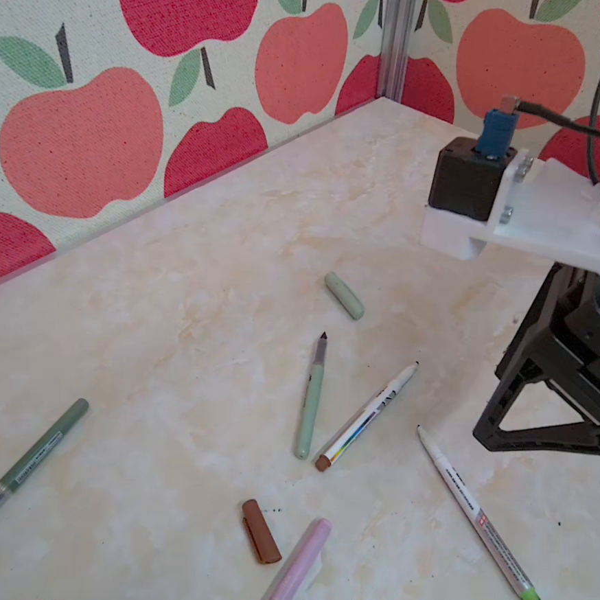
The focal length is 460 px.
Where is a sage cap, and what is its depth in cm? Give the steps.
Location: (344, 296)
Edges: (327, 274), (362, 317)
Size in the image = sqrt((362 - 327)^2 + (317 - 274)^2) = 55 px
Real size: about 5.6 cm
Distance = focal length * real size / size in the image = 460 * 5.6 / 55 = 46.8 cm
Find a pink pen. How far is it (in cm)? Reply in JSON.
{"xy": [281, 592], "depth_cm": 28.1}
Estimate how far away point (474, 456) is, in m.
0.350
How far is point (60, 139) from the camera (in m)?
0.483
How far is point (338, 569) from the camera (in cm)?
29.8
